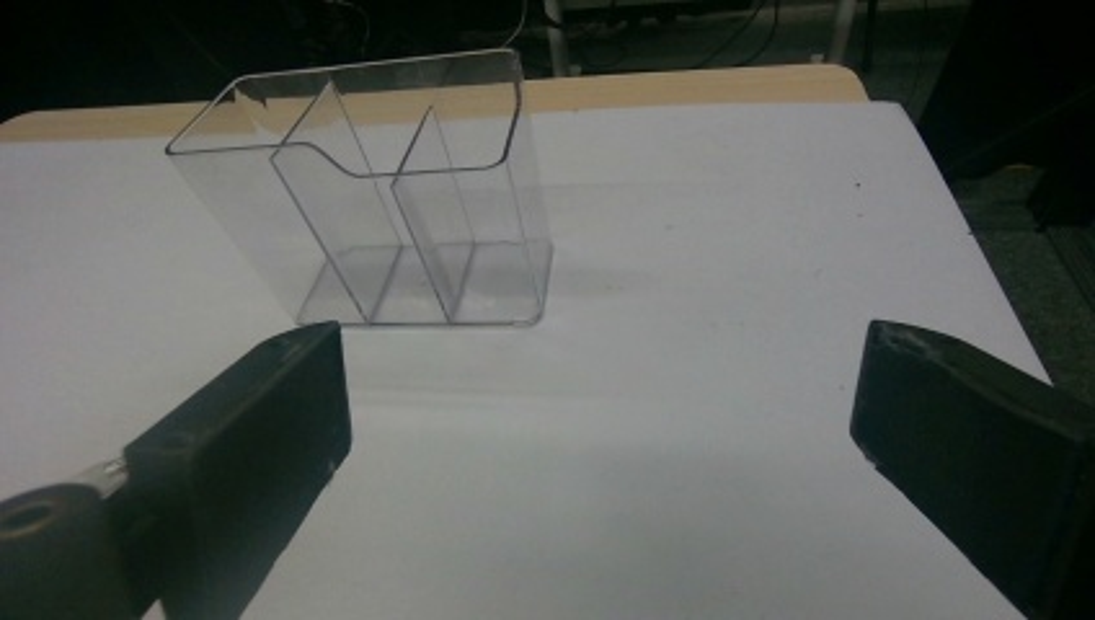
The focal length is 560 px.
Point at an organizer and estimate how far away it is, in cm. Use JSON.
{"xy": [411, 189], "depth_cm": 20.7}
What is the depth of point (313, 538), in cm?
20.3
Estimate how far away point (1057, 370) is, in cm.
87.3
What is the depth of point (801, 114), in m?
0.338
